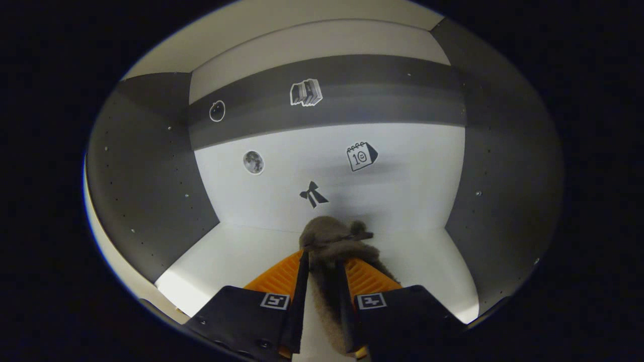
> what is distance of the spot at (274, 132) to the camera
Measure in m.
0.213 m
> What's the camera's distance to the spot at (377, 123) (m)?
0.185 m
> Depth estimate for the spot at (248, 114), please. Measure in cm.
20.6 cm
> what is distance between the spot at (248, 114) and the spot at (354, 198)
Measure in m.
0.220 m
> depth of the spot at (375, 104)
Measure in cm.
17.4 cm
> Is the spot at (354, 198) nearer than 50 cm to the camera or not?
yes
